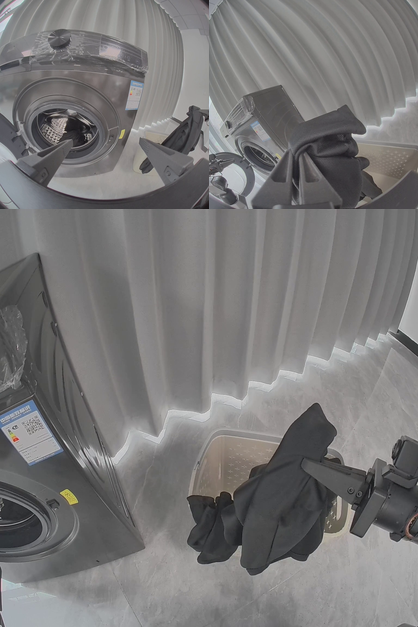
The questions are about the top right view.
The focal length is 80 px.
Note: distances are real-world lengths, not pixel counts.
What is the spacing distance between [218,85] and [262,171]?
122.4cm

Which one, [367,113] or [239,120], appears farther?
[367,113]

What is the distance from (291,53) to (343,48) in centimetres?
41.0

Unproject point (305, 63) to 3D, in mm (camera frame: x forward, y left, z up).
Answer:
(648, 58, 338)

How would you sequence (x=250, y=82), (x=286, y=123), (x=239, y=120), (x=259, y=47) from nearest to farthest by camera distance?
(x=239, y=120), (x=286, y=123), (x=259, y=47), (x=250, y=82)

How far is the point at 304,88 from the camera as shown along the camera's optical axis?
2.429 ft

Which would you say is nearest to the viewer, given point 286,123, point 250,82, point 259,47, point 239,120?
point 239,120

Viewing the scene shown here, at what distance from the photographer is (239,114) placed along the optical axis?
314mm

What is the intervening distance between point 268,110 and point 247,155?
48.7cm

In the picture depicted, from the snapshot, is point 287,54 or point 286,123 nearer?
point 286,123

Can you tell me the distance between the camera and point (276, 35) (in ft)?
1.74

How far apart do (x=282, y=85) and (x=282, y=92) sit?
0.07 metres

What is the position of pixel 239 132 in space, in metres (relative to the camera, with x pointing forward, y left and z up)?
(0.369, 0.438, -0.174)

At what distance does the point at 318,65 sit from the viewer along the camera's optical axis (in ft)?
2.25

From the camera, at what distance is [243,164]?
445 mm

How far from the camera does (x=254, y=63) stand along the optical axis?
0.66 meters

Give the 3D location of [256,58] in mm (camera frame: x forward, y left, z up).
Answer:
(648, 548, 478)

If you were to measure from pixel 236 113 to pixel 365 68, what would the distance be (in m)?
0.94

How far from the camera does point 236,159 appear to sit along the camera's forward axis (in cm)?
41.3

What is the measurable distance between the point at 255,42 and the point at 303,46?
0.46m

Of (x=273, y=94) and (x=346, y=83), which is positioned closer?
(x=273, y=94)

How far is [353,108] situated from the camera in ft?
2.40

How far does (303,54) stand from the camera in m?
0.65
